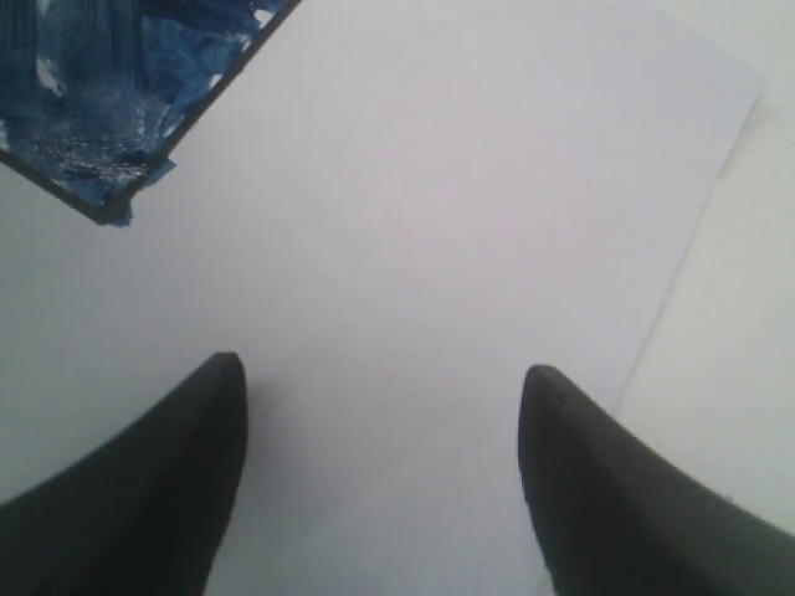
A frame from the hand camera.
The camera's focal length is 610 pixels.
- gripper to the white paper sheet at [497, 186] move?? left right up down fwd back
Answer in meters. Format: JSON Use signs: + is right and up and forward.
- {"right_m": 0.027, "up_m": 0.037, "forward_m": 0.051}
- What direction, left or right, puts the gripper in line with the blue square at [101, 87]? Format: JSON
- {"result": "left"}
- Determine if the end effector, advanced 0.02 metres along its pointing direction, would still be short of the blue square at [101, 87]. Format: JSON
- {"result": true}
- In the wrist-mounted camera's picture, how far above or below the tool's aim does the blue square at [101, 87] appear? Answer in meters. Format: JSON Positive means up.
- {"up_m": 0.061}
